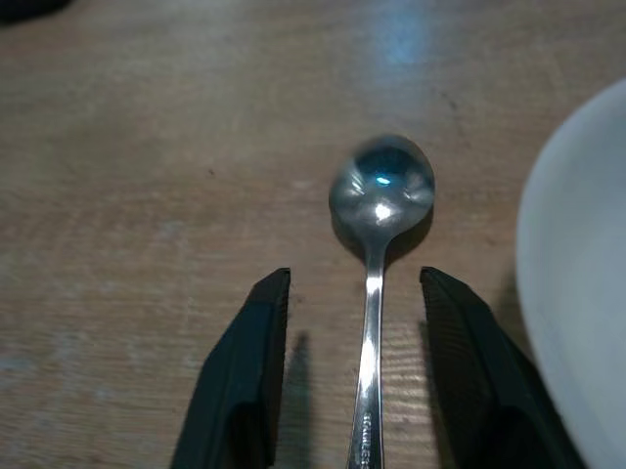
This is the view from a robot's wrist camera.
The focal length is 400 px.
[INFO] 3D distance between the silver spoon seen at x=377, y=195 and the spot at pixel x=84, y=205: 14 cm
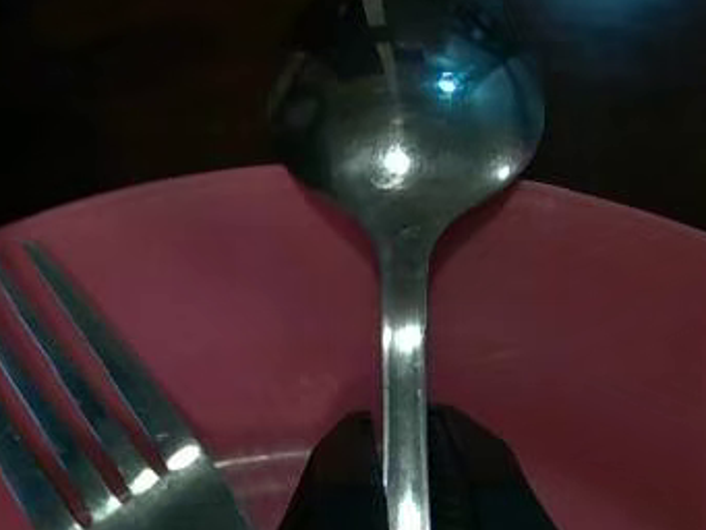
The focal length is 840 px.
[INFO] 3D distance between the metal fork seen at x=90, y=466 and the spoon seen at x=404, y=133: 6 cm
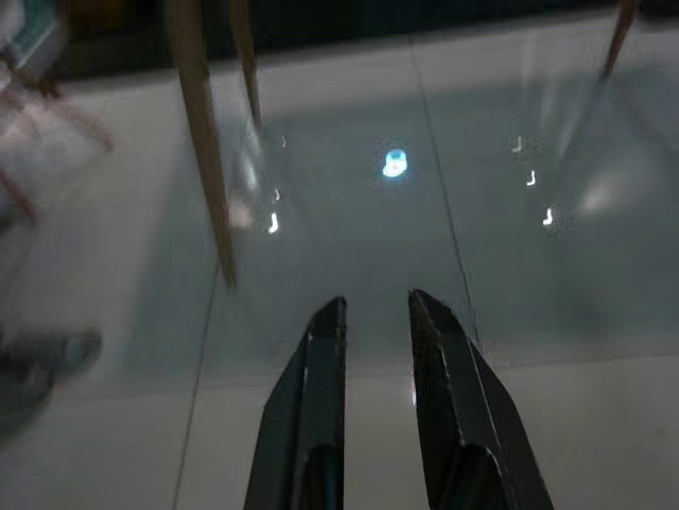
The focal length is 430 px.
[INFO] 3D distance between the spot at pixel x=68, y=468 and the table leg seen at x=201, y=139: 67 cm
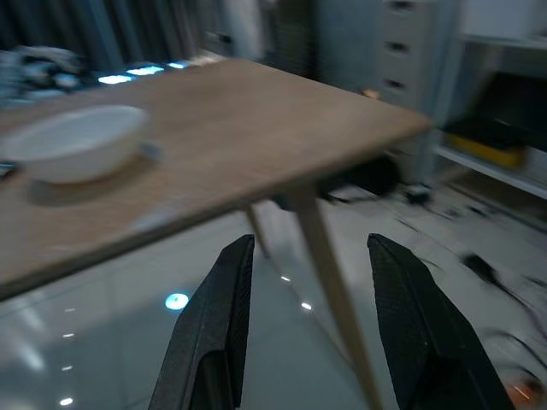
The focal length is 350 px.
[INFO] 3D distance between the leg seen at x=329, y=290 and the spot at pixel x=202, y=342: 58 cm
